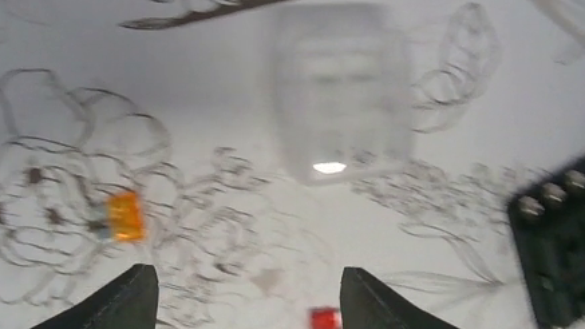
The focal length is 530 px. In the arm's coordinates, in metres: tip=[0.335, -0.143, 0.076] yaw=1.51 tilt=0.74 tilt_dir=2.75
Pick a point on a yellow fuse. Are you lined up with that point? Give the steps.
Yellow fuse: pixel (126, 224)
Spot straight below the gripper: (188, 225)
Gap right in the picture ~ -0.025 m
Gap up in the picture ~ 0.002 m
Picture right, in the arm's axes = (cos(yaw), sin(yaw)) = (cos(1.51), sin(1.51)) = (0.061, 0.998)
Picture up, in the arm's axes = (-sin(yaw), cos(yaw)) = (-0.998, 0.061)
Move = gap right * picture right + gap up * picture up = -0.025 * (0.061, 0.998) + 0.002 * (-0.998, 0.061) = (-0.004, -0.025) m
New position = tip + move = (0.335, -0.143) + (-0.004, -0.025) = (0.331, -0.168) m
Length of the move = sqrt((-0.004)**2 + (-0.025)**2) = 0.025 m
Lined up (within 0.02 m)? 0.025 >= 0.02, so no
